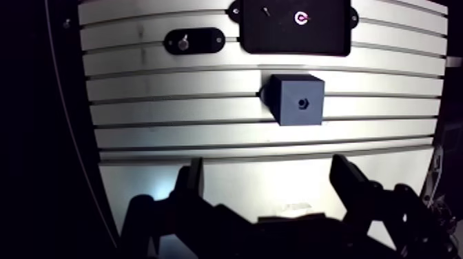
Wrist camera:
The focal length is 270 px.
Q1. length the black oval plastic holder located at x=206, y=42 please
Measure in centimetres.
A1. 10.6 cm

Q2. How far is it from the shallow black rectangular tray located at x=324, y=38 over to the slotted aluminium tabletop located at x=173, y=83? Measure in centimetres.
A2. 28.6 cm

